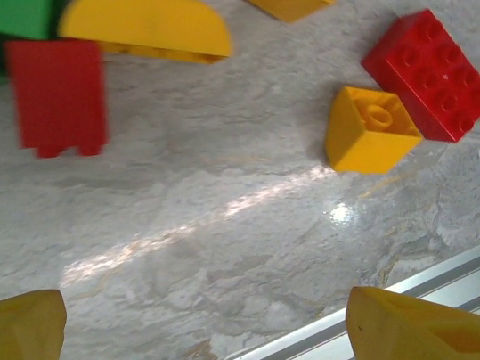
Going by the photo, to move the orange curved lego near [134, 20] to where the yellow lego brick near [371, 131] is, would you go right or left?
right

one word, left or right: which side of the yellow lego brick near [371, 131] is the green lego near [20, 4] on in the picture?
left

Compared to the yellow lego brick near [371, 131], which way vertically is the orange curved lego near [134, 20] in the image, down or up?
up

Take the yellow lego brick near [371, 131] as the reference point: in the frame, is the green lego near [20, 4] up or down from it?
up

